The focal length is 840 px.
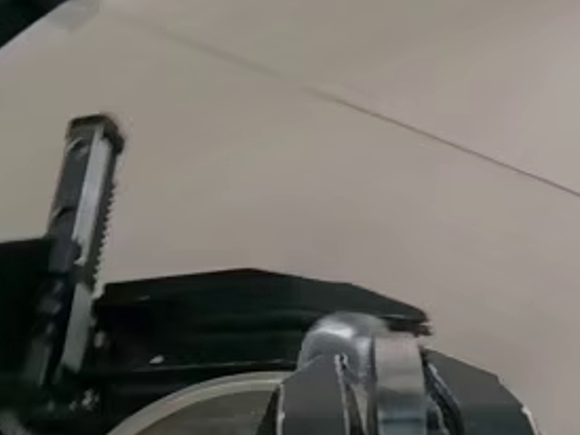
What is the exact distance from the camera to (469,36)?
37.7 cm

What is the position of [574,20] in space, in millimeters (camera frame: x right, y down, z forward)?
(117, -80, 352)

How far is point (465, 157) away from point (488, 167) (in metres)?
0.012

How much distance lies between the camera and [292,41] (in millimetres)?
450

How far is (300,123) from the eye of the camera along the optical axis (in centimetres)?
38.6

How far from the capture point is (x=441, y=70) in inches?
14.46

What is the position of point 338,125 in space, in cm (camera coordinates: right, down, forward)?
(2.1, -3.9, 37.1)

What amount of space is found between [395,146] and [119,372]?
0.197m

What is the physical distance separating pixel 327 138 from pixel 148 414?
0.215 m

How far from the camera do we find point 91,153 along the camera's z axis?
190 millimetres

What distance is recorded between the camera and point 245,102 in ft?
1.388

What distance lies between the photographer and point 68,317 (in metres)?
0.169

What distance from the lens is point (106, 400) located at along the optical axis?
17.2cm

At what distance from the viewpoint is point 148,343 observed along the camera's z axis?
174 mm

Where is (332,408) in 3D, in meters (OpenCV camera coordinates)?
(0.004, 0.018, 0.077)
